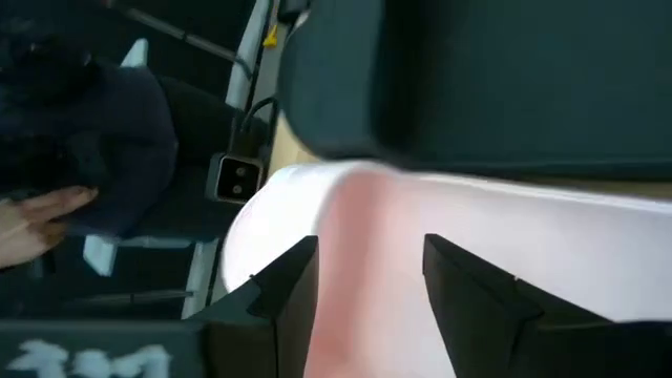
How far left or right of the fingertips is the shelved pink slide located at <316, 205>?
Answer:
It comes to 1.9 centimeters left.
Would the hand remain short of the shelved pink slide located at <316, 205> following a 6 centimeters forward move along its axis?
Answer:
No
